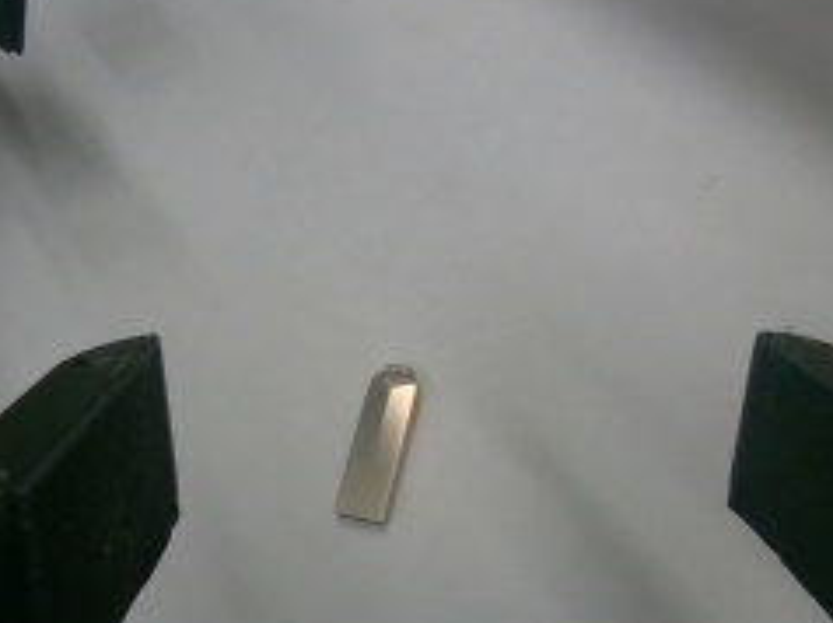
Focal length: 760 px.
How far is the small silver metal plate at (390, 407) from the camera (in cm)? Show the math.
Actual size ~ 3.8 cm
Opposite edges: (359, 520), (400, 368)
Size in the image = sqrt((400 - 359)**2 + (520 - 368)**2) = 157 px
Distance = focal length * actual size / size in the image = 760 * 3.8 / 157 = 18.4 cm
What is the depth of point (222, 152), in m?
0.239
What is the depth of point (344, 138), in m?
0.227
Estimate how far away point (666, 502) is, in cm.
16.0
